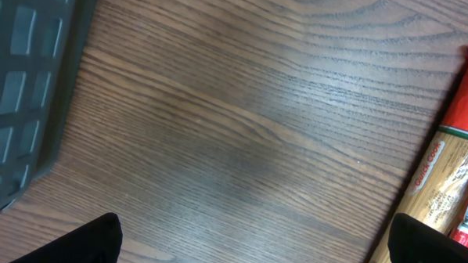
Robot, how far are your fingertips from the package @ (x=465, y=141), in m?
0.198
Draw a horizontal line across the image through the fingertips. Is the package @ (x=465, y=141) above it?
yes
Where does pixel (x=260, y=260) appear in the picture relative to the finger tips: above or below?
below
